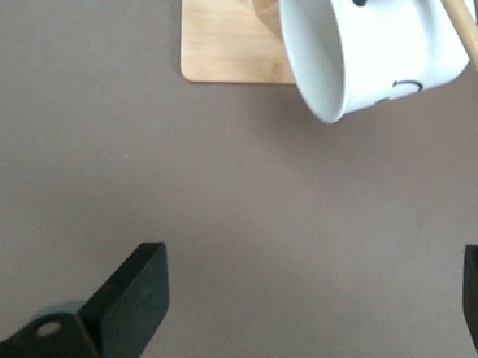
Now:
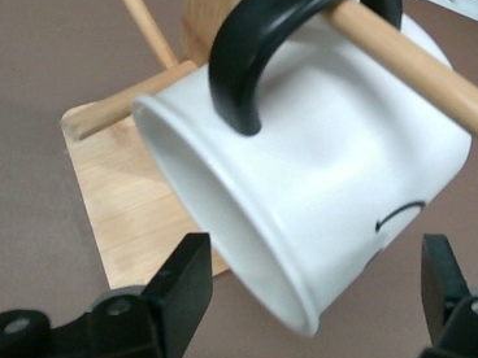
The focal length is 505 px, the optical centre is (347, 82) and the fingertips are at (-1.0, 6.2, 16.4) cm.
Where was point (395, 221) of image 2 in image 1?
[403, 87]
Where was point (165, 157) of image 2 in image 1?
out of view
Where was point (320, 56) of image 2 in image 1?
out of view
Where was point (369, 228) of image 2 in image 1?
[390, 82]
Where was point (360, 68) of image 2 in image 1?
out of view
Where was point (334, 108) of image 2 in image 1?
[406, 12]
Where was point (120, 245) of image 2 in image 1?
[196, 33]
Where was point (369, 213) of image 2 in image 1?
[395, 74]
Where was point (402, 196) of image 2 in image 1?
[415, 75]
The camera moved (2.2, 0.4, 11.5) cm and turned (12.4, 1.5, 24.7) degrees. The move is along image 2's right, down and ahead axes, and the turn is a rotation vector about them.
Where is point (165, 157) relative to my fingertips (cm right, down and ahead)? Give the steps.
Match in image 1: out of view, so can't triangulate
Depth ≈ 18.6 cm
Right of the camera = (x - centre x) * depth / focal length = (165 - 347) * 18.6 / 505 = -6.7 cm
Down from the camera = (y - centre y) * depth / focal length = (157 - 82) * 18.6 / 505 = 2.8 cm
From the fingertips = (right, down, depth) - fingertips = (-6.7, 2.8, 18.6) - (-1.0, 6.2, 16.4) = (-5.7, -3.4, 2.2) cm
Between the fingers? no
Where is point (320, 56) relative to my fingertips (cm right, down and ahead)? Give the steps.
Match in image 1: out of view, so can't triangulate
Depth ≈ 15.3 cm
Right of the camera = (x - centre x) * depth / focal length = (320 - 347) * 15.3 / 505 = -0.8 cm
Down from the camera = (y - centre y) * depth / focal length = (56 - 82) * 15.3 / 505 = -0.8 cm
From the fingertips = (right, down, depth) - fingertips = (-0.8, -0.8, 15.3) - (-1.0, 6.2, 16.4) = (0.2, -7.0, -1.1) cm
Between the fingers? no
